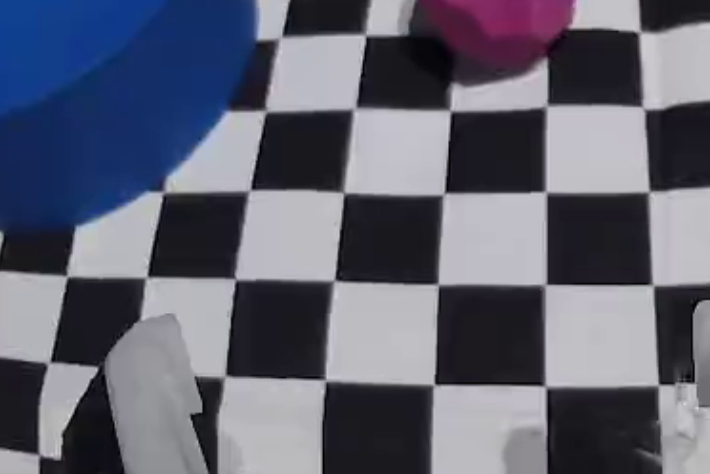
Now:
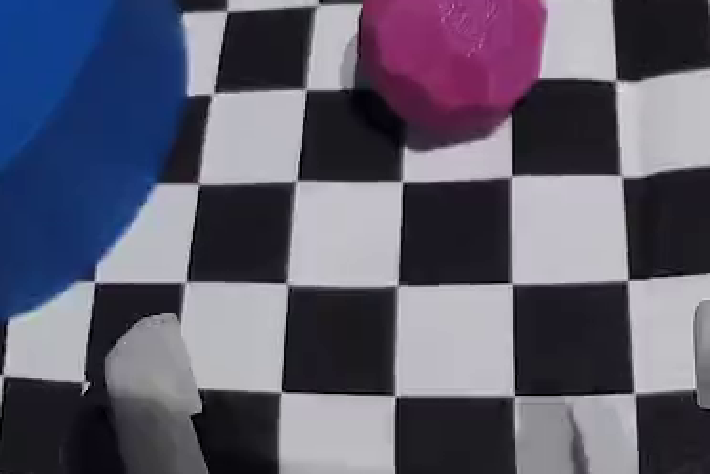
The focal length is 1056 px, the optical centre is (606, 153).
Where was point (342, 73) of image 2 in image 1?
[399, 23]
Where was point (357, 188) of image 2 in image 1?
[410, 115]
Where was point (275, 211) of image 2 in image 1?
[334, 133]
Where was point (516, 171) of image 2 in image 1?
[551, 101]
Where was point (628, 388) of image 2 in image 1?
[648, 281]
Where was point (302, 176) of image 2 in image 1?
[360, 105]
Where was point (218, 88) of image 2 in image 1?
[285, 34]
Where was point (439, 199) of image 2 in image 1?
[483, 124]
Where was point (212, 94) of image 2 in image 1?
[280, 38]
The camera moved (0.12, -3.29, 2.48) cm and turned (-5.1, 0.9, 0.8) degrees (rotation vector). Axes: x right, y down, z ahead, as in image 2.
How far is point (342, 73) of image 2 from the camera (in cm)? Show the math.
In image 1: (399, 23)
Lens distortion: too large to triangulate
Depth by eye ≈ 19.8 cm
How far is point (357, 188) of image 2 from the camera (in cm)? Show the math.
In image 1: (410, 115)
Lens distortion: small
Without the rotation = (410, 115) rotated by (5.1, -0.9, -0.8) degrees = (390, 23)
Parallax in y = 23 − 188 = -165 px
Pixels from centre = 23 − 153 = -130 px
Depth = (focal length × move down − pixels from centre × move ahead) / parallax = (1056 × (-3.29) − (-130) × 2.48) / (-165) = (-3474.24 − (-322.4)) / (-165) = -3151.84 / (-165) = 19.1 cm
